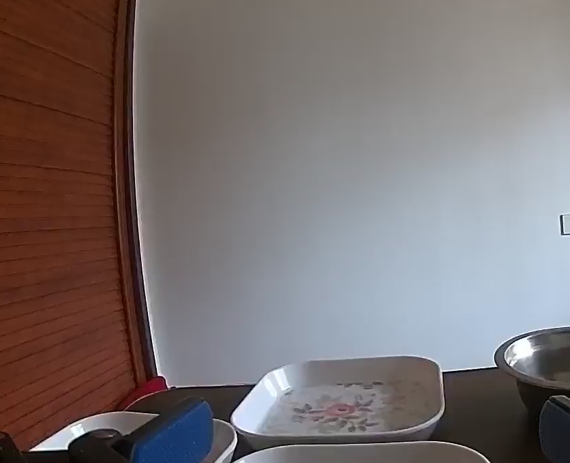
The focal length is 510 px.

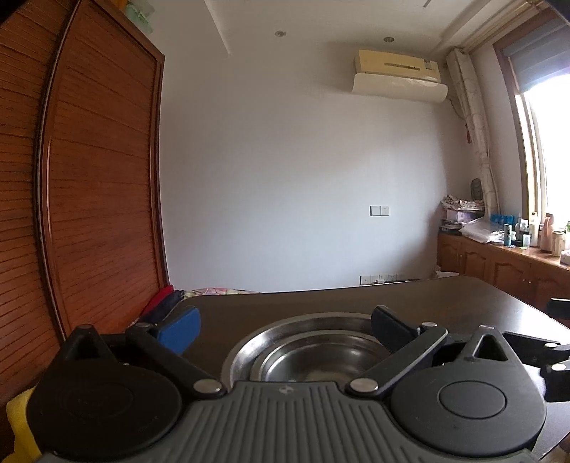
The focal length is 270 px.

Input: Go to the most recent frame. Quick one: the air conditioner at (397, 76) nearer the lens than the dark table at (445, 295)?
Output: no
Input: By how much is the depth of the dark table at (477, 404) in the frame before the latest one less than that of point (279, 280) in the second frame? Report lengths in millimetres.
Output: 1793
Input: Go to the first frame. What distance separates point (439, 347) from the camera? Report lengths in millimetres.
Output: 1879
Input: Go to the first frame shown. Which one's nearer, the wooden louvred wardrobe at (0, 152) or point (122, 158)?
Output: wooden louvred wardrobe at (0, 152)
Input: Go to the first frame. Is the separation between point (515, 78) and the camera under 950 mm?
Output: no
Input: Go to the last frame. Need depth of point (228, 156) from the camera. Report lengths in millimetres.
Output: 1959
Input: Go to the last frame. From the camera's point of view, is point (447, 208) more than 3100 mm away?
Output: no
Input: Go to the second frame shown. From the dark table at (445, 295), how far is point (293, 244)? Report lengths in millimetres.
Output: 1664
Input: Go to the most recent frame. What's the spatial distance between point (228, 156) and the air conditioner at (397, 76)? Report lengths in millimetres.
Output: 1494
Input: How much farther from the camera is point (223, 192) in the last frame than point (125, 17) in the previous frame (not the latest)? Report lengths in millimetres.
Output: 856
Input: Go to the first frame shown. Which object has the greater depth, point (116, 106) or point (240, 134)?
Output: point (240, 134)
